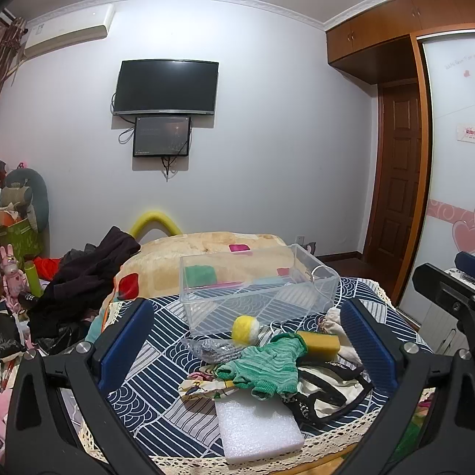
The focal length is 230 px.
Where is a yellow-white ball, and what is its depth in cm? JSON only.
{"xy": [246, 329], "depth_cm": 29.0}
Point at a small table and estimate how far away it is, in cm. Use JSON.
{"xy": [160, 351], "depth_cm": 28.8}
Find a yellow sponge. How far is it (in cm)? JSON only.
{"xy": [320, 342], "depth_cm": 27.5}
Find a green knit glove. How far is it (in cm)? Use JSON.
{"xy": [269, 369], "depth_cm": 20.3}
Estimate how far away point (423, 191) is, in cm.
101.2
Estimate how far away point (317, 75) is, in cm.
161.2
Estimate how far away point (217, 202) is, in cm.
168.6
